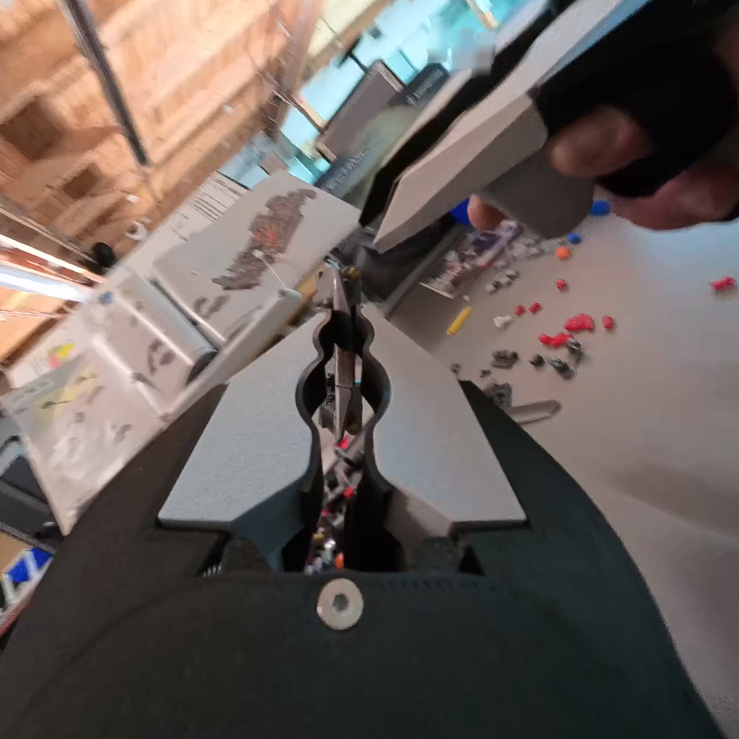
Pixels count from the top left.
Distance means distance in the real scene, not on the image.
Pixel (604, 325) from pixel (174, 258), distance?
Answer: 49.6 centimetres
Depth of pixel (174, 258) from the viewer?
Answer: 47.7 centimetres
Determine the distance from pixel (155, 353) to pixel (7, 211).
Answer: 422.0 centimetres
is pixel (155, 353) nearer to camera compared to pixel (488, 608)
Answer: no
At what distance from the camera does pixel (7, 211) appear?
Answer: 300.7 centimetres
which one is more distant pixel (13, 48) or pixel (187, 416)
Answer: pixel (13, 48)
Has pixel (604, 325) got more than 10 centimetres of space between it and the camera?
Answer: yes
